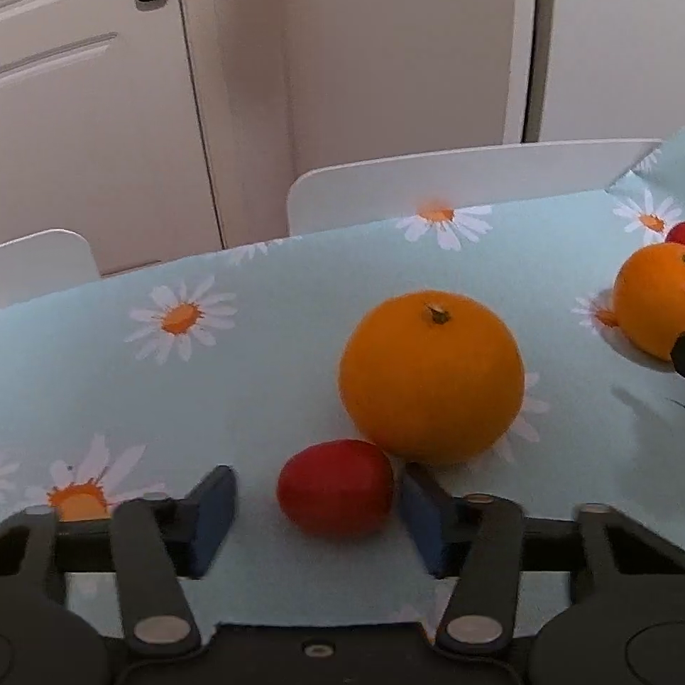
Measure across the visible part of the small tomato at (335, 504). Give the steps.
Actual size ≈ 3.0 cm
Edges: (335, 440), (335, 540)
Size in pixels = 540 − 440 = 100 px
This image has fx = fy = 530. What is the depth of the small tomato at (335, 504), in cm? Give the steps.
Depth = focal length × actual size ÷ size in pixels = 530 × 3.0 ÷ 100 = 15.9 cm
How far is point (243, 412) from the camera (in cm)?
20.0
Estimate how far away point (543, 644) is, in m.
0.055
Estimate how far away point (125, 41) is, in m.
0.863
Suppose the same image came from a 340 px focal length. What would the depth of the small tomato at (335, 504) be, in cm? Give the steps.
Depth = focal length × actual size ÷ size in pixels = 340 × 3.0 ÷ 100 = 10.2 cm
